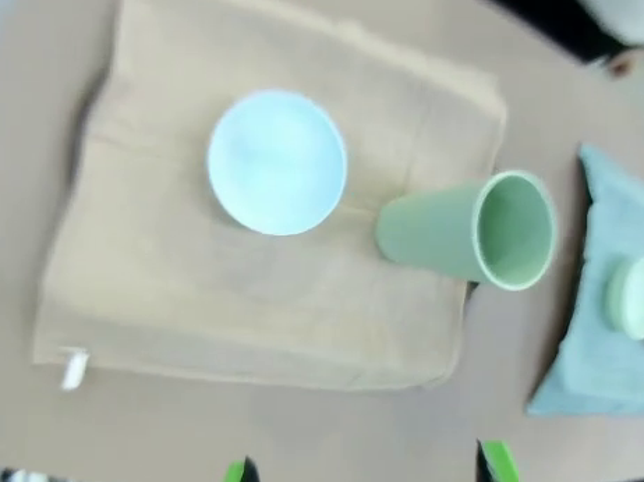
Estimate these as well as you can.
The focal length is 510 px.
Question: What's the actual width across the blue bowl? Roughly is fine.
Answer: 12 centimeters, roughly.

Question: what depth is the blue bowl at
Roughly is fine.
Answer: Its depth is about 41 centimeters.

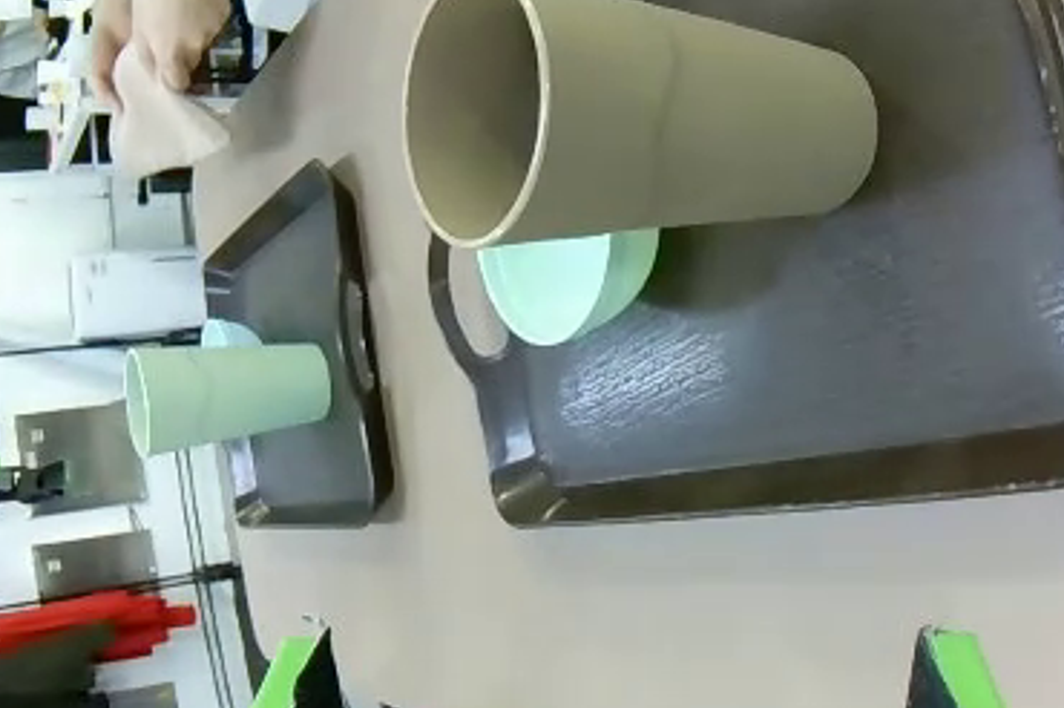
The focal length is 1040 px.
Question: What's the actual width across the tan cup? Roughly is fine.
Answer: 7 centimeters, roughly.

Question: what depth is the tan cup at
Roughly is fine.
Answer: Its depth is about 30 centimeters.

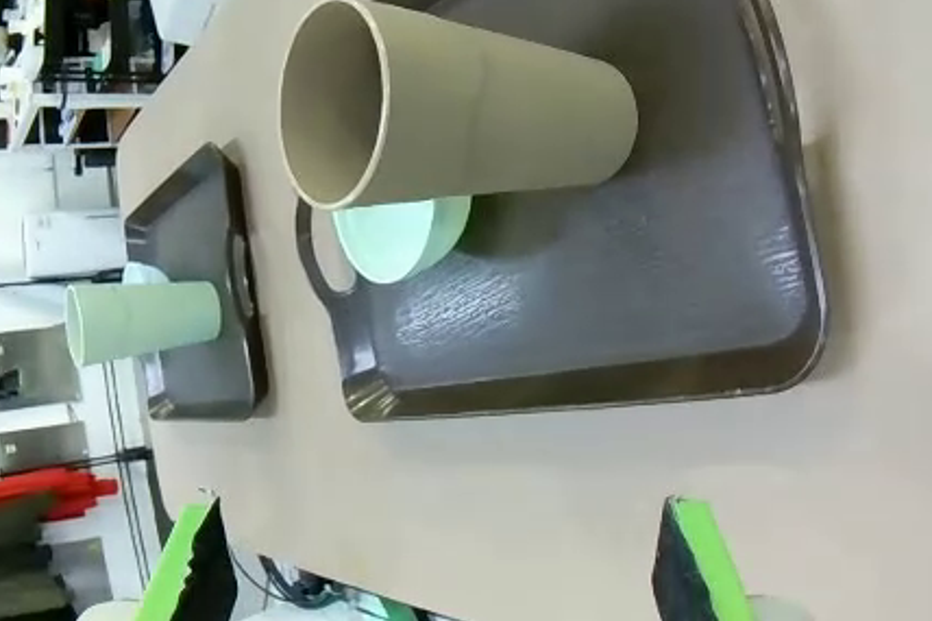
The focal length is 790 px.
Question: what depth is the tan cup at
Roughly is fine.
Answer: Its depth is about 30 centimeters.

